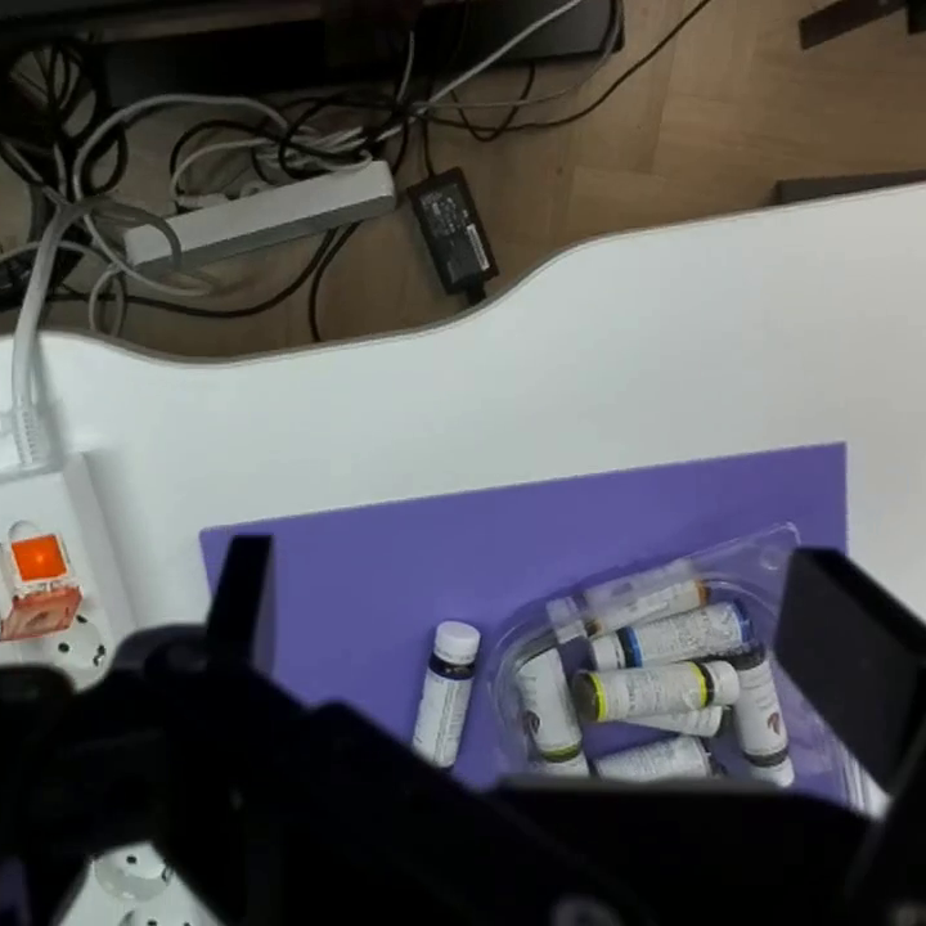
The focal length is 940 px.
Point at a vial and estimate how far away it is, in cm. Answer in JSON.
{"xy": [686, 686], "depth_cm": 46.2}
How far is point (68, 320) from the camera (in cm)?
115.7
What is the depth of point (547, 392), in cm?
45.8
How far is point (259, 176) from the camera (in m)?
1.089
